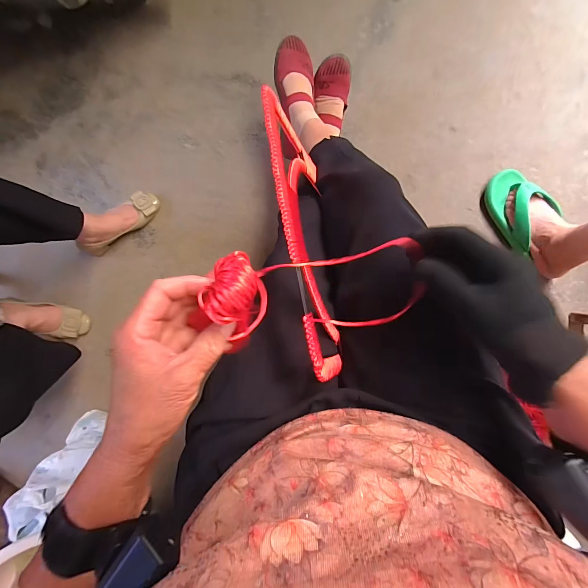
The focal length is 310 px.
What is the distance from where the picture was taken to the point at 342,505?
8.05 inches

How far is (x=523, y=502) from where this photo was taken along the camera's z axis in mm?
243

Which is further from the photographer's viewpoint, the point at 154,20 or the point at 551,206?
the point at 154,20

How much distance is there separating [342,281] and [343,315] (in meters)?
0.044

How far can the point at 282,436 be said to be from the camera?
282 mm

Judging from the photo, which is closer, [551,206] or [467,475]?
[467,475]

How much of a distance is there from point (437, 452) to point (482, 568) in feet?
0.284

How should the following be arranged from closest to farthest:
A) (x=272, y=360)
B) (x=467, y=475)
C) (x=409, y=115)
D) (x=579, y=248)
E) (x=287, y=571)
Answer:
(x=287, y=571)
(x=467, y=475)
(x=272, y=360)
(x=579, y=248)
(x=409, y=115)

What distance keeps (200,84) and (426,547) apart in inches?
44.24

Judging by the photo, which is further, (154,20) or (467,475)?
(154,20)

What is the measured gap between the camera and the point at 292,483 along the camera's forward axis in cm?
23.6

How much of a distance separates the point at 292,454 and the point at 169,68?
1121mm

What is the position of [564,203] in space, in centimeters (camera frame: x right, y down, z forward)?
(67.3, -22.4, 76.4)

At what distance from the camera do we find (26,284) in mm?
959

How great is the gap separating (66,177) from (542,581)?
1.199 metres

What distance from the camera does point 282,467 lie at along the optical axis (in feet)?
0.797

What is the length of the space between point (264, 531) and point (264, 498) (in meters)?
0.044

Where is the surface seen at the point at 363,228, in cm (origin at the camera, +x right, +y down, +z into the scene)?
(8.1, -7.6, 35.6)

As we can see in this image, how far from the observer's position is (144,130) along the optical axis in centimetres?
91.8

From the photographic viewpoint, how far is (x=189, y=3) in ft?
3.028

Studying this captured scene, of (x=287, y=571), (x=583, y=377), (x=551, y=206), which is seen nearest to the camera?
(x=287, y=571)

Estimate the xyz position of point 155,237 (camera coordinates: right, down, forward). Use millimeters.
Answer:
(-404, -163, 895)

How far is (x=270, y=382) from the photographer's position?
0.333m
